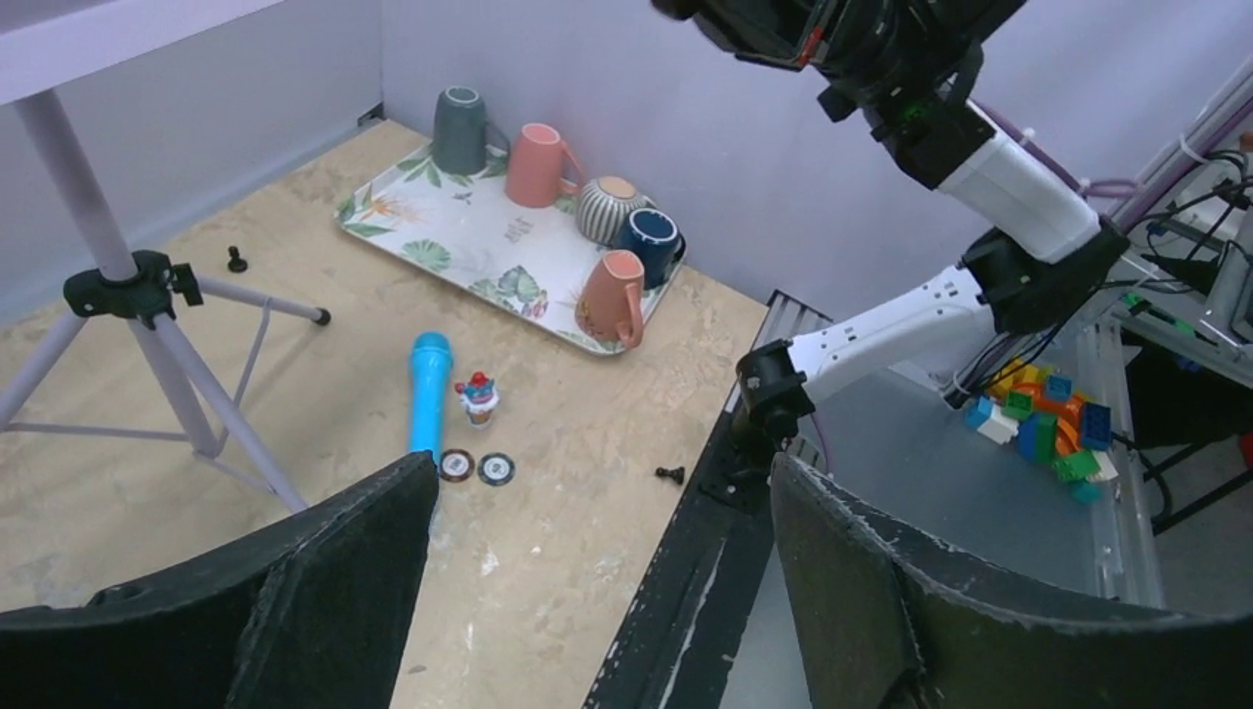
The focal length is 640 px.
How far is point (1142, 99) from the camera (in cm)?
65.9
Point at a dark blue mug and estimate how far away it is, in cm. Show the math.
Position in the image: (650, 237)
Edges: (630, 214), (671, 272)
Size in pixels = √((671 - 630)² + (272 - 214)²) = 71 px
True size ≈ 10.0 cm
Distance = focal length × true size / size in pixels = 640 × 10.0 / 71 = 90.1 cm
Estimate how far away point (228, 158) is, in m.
0.843
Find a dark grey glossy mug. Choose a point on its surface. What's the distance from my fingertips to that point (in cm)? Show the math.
Where the fingertips would meet: at (602, 464), depth ≈ 14.8 cm
Dark grey glossy mug: at (458, 141), depth ≈ 94.8 cm
Ahead = object depth - fingertip depth = 94.8 - 14.8 = 80.0 cm
Right of the fingertips ≈ -25.9 cm
Down from the fingertips ≈ -35.3 cm
Distance = √(ahead² + right² + down²) = √(80.0² + (-25.9)² + (-35.3)²) = 91.2 cm
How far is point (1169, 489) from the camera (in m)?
1.864
